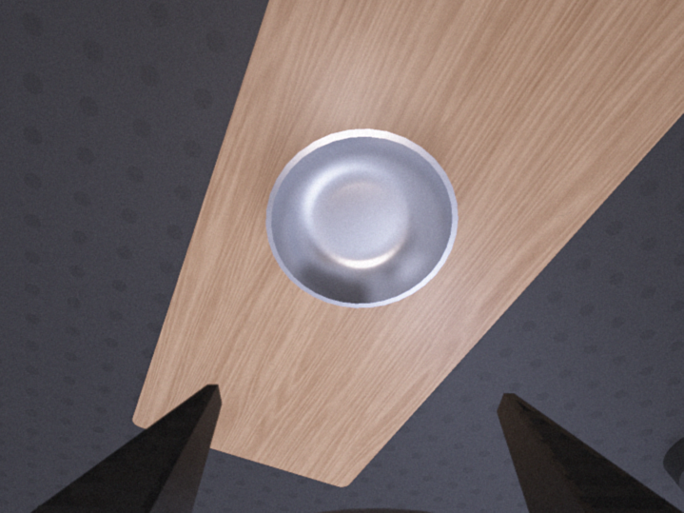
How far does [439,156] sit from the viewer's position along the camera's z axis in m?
0.197

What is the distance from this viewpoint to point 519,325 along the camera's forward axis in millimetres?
254

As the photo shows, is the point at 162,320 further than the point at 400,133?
Yes

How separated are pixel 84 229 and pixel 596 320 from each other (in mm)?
361

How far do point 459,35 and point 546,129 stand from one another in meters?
0.071

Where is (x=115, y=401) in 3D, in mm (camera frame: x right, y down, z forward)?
(-197, 126, 297)

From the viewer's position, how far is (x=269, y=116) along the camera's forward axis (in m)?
0.188

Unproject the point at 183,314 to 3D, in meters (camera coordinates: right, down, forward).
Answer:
(-0.117, 0.043, 0.252)

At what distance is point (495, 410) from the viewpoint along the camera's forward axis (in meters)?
0.298

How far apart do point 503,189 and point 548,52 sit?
7.1 centimetres

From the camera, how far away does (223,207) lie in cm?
21.3

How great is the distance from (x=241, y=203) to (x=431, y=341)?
17.0cm

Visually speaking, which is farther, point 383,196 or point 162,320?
point 162,320

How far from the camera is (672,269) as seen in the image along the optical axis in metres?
0.231

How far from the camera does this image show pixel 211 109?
0.187m

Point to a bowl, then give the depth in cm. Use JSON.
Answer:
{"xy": [361, 218], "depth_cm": 21.1}

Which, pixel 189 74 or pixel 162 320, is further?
pixel 162 320

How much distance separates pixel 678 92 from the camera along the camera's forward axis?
0.180m
